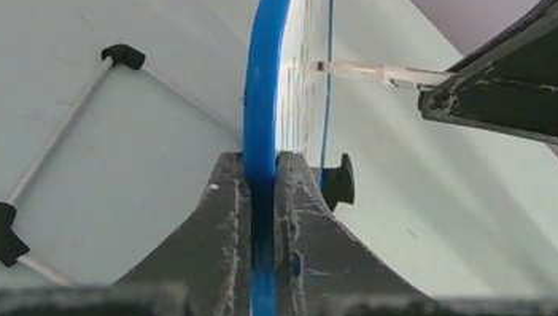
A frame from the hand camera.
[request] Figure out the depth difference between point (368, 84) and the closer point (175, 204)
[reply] By about 23.0 centimeters.
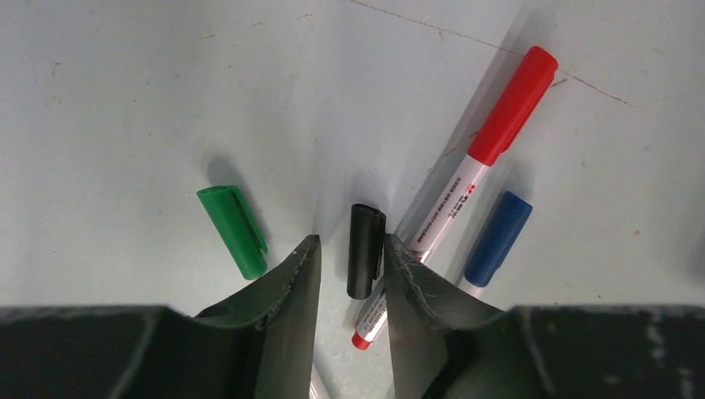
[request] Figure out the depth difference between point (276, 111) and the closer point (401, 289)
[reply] By about 4.7 centimeters.
